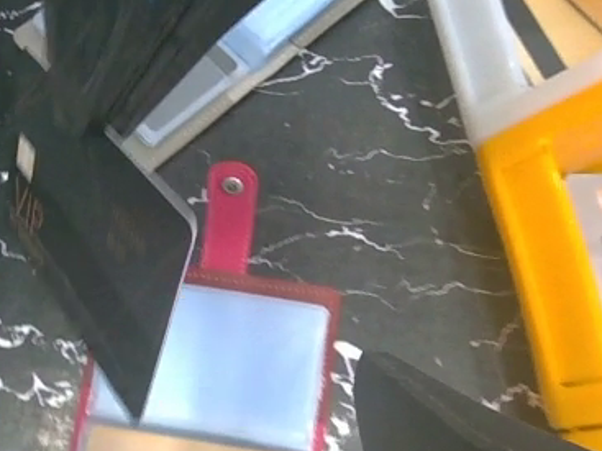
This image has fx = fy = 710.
distance the table seen at column 396, row 187 and the dark card seen at column 109, row 269
Reply in plain English. The estimated distance from the dark card seen at column 109, row 269 to the table seen at column 396, row 187 is 216 mm.
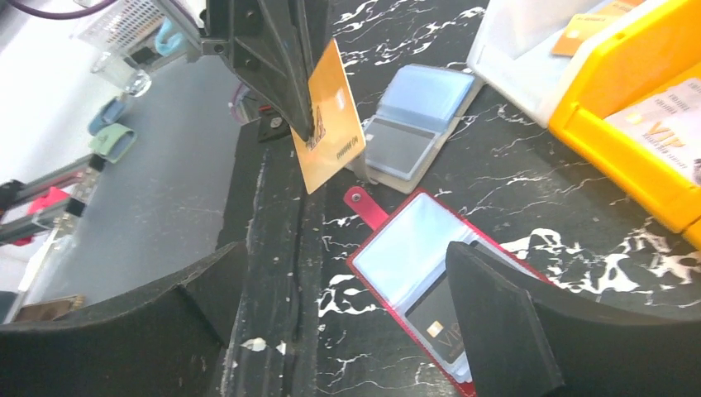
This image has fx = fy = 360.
distance the surface at column 38, row 50 and the open red hinged card holder seen at column 397, row 256
Reply in plain English. The estimated distance from the open red hinged card holder seen at column 397, row 256 to the surface at column 38, row 50 is 2550 mm.
